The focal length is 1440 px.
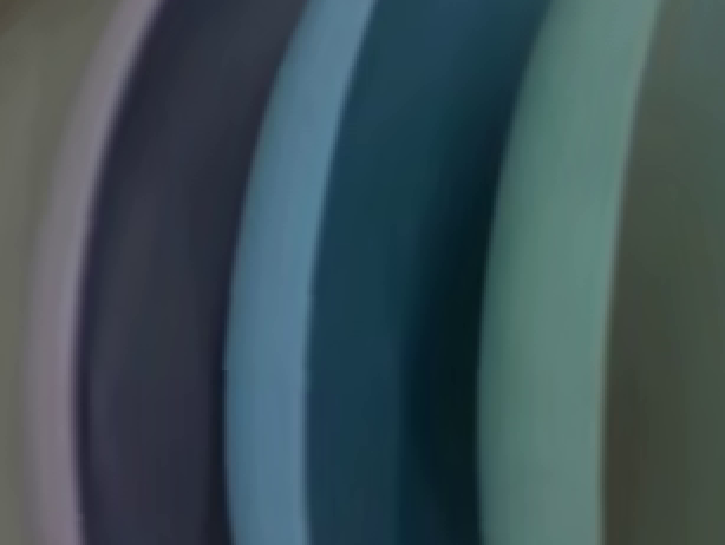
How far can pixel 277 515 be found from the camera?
0.611 feet

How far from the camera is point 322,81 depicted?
0.19 m

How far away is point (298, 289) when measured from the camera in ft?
0.60

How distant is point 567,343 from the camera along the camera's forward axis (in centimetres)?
17.0

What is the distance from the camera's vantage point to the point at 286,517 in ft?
0.61

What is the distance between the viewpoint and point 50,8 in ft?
0.83

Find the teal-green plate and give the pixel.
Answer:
(709, 208)
